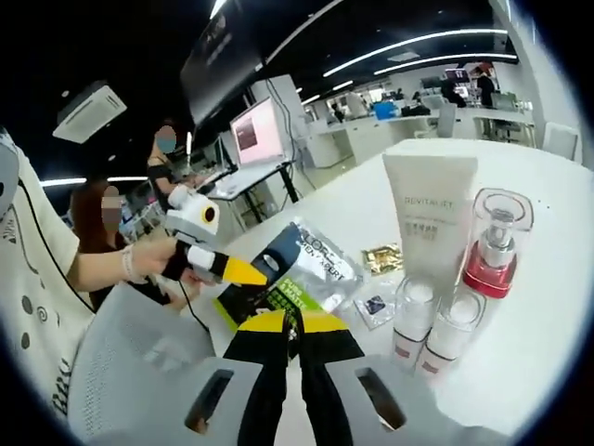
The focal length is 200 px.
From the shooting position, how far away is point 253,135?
72.2cm

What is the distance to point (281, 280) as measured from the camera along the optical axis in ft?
0.70

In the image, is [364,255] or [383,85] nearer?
[364,255]

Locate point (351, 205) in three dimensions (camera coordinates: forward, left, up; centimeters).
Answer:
(48.4, -14.5, 4.6)

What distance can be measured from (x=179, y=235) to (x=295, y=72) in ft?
17.51

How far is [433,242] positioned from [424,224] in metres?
0.01

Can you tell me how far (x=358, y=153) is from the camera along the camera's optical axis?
2.78 m

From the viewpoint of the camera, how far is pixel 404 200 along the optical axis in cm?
10.8

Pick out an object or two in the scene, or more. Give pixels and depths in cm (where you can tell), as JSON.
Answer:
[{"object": "white table", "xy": [557, 307]}, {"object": "dark foil pouch", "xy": [302, 269], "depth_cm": 21.5}, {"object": "tall white tube", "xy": [429, 218], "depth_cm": 9.8}, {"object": "gold sachet", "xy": [380, 257], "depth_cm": 29.0}, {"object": "clear-cased pump bottle", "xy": [497, 243]}, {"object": "small clear sachet", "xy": [376, 305]}]

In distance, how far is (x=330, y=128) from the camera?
10.214 feet

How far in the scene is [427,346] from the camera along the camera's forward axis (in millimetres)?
90

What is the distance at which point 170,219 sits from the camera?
0.802 ft

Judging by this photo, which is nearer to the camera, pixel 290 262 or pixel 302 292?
pixel 302 292

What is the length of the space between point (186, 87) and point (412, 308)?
113.9 cm

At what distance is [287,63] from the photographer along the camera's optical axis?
342.4 cm

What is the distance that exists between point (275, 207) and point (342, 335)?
6.799ft

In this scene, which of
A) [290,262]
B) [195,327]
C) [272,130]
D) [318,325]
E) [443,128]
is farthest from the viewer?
[443,128]

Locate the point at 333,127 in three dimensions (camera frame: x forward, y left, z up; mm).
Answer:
(3120, -695, 1691)
